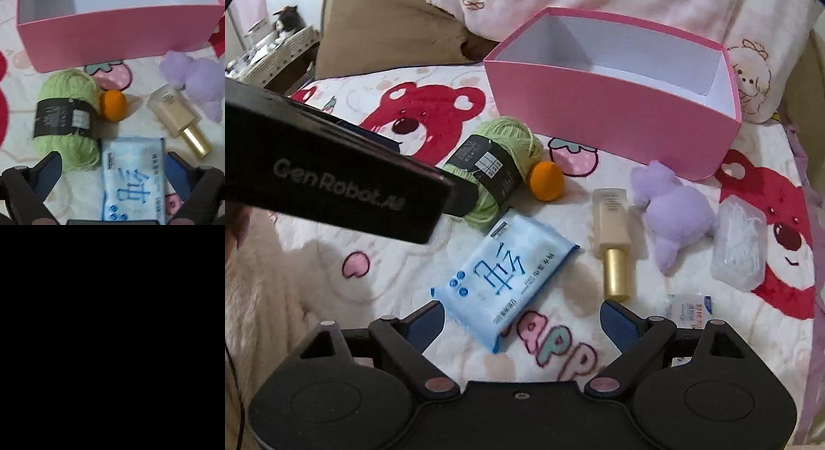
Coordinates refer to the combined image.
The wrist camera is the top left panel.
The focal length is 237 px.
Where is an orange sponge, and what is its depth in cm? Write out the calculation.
Position in the image: (114, 105)
Opposite edges: (113, 89), (114, 122)
Span in pixels = sqrt((114 - 113)^2 + (122 - 89)^2) = 33 px
Actual span ≈ 4.2 cm
Distance = focal length * actual span / span in pixels = 237 * 4.2 / 33 = 30.2 cm
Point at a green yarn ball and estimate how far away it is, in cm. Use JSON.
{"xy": [66, 118], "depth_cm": 24.9}
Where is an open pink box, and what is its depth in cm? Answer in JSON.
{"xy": [109, 33], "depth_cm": 30.3}
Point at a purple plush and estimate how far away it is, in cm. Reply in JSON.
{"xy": [199, 78], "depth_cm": 32.2}
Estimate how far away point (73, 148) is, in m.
0.24
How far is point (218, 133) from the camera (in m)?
0.32
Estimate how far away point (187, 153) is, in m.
0.30
